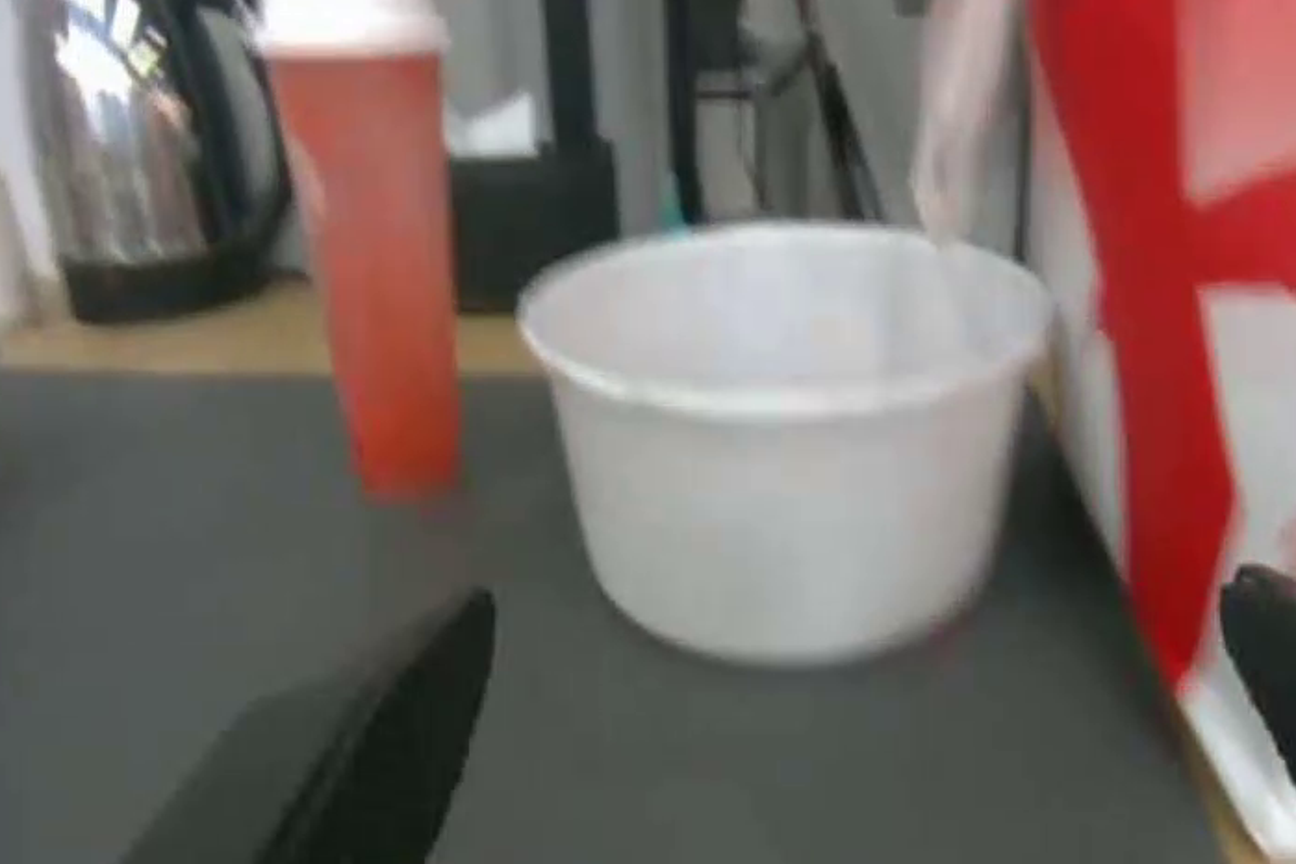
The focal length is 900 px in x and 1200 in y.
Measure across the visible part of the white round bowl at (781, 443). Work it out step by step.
Real size ≈ 18.2 cm
Opposite edges: (562, 443), (1015, 443)
Size in the image = 1015 − 562 = 453 px
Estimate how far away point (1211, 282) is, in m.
0.262
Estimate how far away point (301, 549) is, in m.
0.428
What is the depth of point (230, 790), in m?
0.081
